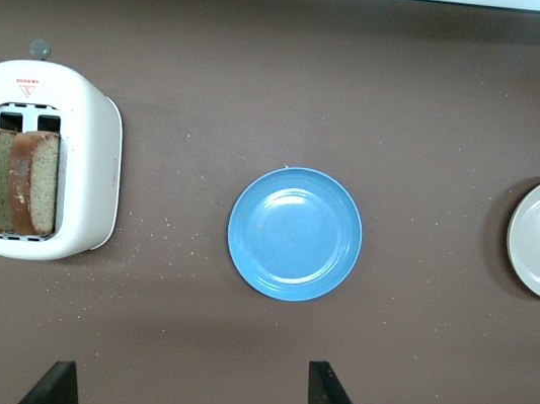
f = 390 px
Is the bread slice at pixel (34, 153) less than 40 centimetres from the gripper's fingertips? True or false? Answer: true
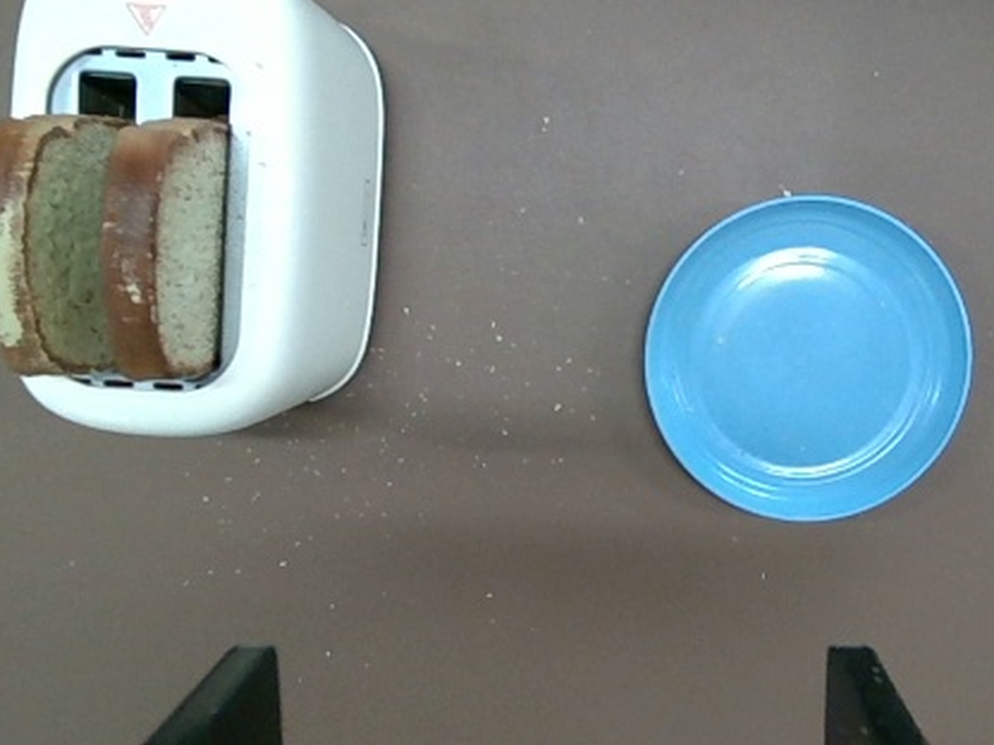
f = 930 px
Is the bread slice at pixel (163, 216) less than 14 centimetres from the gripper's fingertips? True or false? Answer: false
